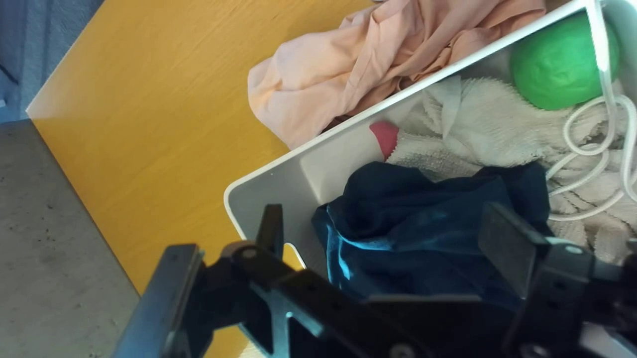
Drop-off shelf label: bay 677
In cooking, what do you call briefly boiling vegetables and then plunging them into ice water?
Blanching

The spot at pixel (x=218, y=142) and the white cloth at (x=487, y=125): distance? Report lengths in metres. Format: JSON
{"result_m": 0.380}

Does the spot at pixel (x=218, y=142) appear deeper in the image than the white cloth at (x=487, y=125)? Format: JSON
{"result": true}

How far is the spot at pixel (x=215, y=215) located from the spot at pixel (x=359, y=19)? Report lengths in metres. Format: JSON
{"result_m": 0.387}

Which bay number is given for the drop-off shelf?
Bay 677

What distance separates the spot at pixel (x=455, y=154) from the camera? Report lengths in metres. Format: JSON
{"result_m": 0.379}

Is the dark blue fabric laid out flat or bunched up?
The dark blue fabric is bunched up.

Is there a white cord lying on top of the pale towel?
Yes, a white cord is looped over the pale towel.

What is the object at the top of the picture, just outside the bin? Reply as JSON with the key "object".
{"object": "peach-coloured cloth"}

